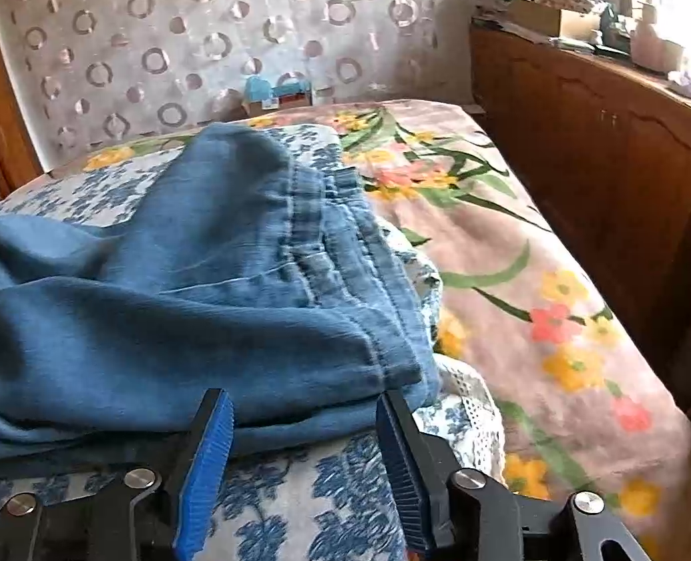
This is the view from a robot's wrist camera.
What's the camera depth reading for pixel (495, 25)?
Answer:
It's about 1.58m away.
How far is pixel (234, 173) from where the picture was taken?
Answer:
The depth is 0.24m.
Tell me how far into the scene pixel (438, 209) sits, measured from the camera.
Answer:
Its depth is about 0.75m.
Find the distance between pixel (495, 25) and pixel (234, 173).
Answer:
Looks like 1.90m.
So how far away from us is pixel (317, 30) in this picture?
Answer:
Looks like 1.76m.
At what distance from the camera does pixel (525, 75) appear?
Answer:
1.45m or so.
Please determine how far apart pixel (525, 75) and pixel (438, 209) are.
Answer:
My estimate is 1.15m.
